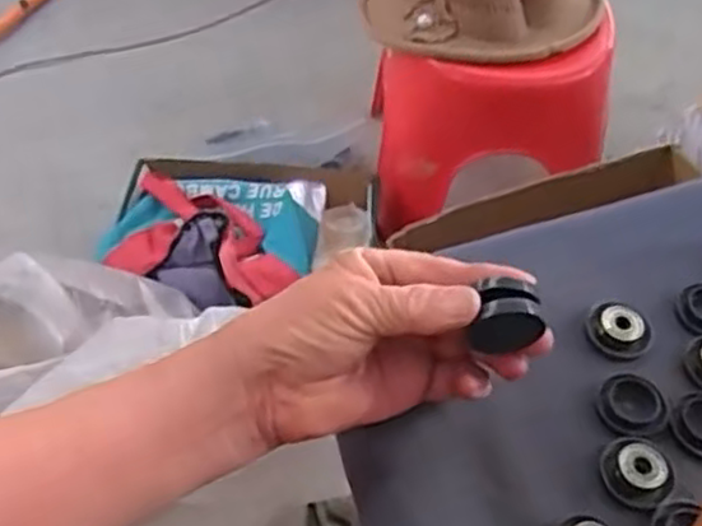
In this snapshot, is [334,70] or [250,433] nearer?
[250,433]

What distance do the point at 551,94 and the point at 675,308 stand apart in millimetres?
544

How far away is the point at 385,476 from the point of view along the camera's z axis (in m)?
0.38

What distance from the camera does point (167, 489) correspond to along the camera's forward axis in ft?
1.19

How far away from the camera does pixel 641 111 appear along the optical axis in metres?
1.35

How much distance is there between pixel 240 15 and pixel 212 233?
0.62 meters

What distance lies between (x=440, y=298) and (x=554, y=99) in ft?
2.17

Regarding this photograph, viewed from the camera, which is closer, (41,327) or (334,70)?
(41,327)

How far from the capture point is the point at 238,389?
14.06 inches

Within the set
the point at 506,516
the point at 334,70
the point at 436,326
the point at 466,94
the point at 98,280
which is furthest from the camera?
the point at 334,70

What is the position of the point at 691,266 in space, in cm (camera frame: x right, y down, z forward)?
(18.8, 0.2, 47.1)

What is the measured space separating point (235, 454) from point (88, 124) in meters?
1.04

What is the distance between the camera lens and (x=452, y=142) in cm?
100.2

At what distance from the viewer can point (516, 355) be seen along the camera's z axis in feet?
1.20

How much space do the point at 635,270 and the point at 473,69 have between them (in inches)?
21.40

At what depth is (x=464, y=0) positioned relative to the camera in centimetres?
95.5

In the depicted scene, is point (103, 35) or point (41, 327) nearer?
point (41, 327)

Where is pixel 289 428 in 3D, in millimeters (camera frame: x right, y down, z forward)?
(-27, 72, 369)

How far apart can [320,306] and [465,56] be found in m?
0.68

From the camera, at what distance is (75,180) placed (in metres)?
1.21

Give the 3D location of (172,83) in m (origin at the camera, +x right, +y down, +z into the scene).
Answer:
(-0.288, -0.290, 1.357)

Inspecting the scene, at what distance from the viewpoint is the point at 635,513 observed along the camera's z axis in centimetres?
38.3

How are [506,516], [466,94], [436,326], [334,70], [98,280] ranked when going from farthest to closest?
[334,70]
[466,94]
[98,280]
[506,516]
[436,326]
